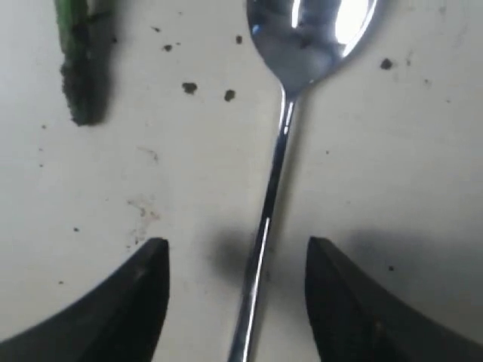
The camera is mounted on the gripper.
For a straight-on approach to the spoon at (x=290, y=113), what lateral and vertical repositioning does the gripper need first?
A: 1.8 cm right, 4.5 cm down B: 1.8 cm right, 4.5 cm up
B
